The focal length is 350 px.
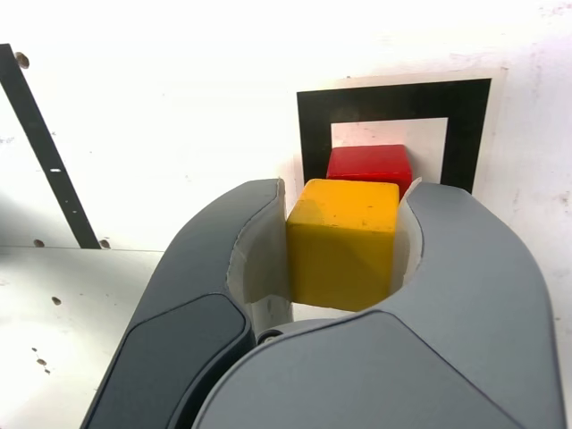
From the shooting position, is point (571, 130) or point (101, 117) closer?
point (571, 130)

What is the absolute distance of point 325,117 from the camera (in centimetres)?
19.5

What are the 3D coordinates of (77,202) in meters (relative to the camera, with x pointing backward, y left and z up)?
(-0.259, 0.154, 0.009)

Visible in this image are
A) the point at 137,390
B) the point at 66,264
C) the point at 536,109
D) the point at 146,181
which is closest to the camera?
the point at 137,390

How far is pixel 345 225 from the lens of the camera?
0.398 ft

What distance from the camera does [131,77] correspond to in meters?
0.204

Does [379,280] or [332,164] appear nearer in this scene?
[379,280]

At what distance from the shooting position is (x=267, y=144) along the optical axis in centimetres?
20.9

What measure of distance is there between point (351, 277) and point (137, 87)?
0.169 m

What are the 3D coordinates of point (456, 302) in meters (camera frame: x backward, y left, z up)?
(-0.066, -0.033, -0.017)

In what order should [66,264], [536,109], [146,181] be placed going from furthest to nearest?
1. [66,264]
2. [146,181]
3. [536,109]

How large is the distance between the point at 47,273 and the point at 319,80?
286 millimetres

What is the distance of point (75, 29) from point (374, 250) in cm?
20.5

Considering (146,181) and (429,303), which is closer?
(429,303)

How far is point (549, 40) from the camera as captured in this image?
0.521ft

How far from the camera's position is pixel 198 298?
0.253 ft

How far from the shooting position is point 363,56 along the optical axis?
17.6 cm

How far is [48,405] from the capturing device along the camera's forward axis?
43.5cm

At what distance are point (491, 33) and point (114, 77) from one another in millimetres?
202

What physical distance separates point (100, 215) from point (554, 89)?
0.292 meters

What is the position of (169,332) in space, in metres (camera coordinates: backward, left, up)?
(-0.071, 0.023, -0.024)

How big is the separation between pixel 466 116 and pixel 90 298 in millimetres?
326

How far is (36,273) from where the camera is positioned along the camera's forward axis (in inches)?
12.24
